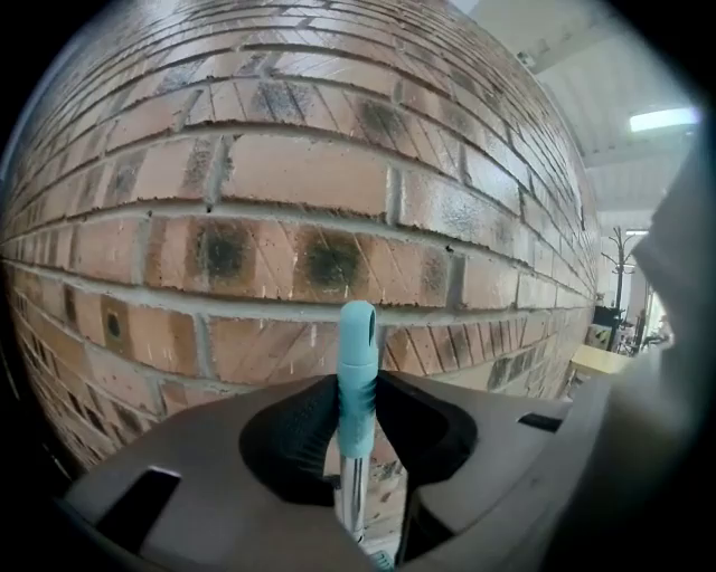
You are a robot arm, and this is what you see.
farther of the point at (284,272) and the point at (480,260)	the point at (480,260)
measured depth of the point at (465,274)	13.9cm
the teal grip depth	8.9cm
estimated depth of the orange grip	not found
